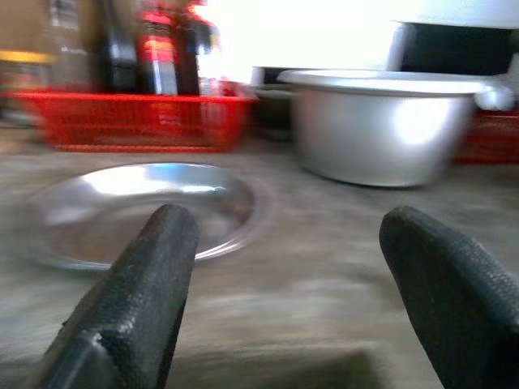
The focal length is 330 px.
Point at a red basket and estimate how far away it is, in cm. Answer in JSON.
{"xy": [79, 121], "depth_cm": 45.9}
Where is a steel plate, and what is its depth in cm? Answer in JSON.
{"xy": [87, 216], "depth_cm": 27.7}
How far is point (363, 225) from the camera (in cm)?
31.3
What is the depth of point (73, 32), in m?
0.448
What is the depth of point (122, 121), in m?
0.467
